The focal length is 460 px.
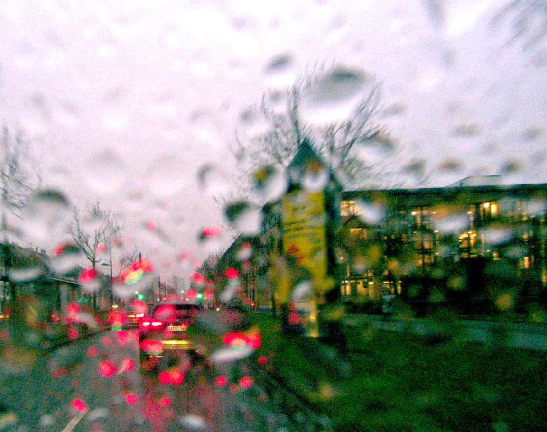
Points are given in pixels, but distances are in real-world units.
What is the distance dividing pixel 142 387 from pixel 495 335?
9.93 meters

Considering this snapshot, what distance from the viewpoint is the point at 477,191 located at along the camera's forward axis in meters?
64.1

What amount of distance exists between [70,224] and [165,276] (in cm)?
2105

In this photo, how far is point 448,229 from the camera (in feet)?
109

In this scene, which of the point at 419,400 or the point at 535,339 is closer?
the point at 419,400

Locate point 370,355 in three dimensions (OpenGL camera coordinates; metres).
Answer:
(2.19, -3.24, -11.07)

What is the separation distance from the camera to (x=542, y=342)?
39.7 ft

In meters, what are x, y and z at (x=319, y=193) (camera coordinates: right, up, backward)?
(0.94, 0.47, -11.42)

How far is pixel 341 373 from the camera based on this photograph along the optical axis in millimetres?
7968

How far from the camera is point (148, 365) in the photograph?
957cm

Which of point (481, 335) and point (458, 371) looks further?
point (481, 335)

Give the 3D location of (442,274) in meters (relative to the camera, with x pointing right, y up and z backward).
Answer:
(12.49, -4.70, -38.85)

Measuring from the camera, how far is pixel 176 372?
31.5 feet

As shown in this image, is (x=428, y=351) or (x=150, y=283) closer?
(x=150, y=283)

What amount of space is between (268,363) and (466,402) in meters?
4.69

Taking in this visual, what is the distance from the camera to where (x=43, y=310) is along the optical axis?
17042mm

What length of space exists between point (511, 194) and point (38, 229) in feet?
204

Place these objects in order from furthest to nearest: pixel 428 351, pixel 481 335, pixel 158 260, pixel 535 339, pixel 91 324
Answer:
pixel 91 324
pixel 481 335
pixel 535 339
pixel 428 351
pixel 158 260

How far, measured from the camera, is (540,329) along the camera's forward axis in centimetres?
1516

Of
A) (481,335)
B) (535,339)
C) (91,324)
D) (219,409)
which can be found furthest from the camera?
(91,324)

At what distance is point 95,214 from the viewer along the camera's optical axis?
3009 cm

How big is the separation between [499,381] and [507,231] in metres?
25.3

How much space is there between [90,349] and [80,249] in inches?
661
